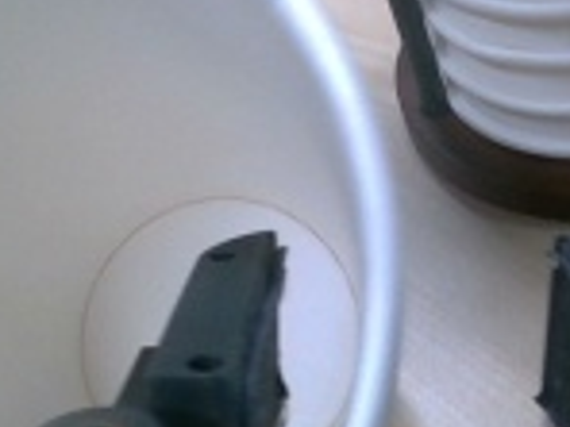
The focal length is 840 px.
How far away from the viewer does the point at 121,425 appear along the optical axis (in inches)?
2.77

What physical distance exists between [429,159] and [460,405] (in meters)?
0.070

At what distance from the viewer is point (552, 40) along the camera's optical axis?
6.50 inches

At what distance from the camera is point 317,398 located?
0.578ft

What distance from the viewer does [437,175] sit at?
0.704 feet

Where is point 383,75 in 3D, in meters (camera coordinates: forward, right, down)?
(0.249, 0.030, -0.041)

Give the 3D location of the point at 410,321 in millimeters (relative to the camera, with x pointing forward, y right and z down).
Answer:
(186, 28, 24)

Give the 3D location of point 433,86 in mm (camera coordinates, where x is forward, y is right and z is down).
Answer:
(204, 37, -31)

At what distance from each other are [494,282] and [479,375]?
0.024m

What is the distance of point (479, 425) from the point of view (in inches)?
6.46

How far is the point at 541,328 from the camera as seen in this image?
17.4 cm

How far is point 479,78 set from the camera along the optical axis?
188 millimetres

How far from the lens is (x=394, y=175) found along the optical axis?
0.219 metres

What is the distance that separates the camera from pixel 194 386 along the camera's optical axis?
0.071 m
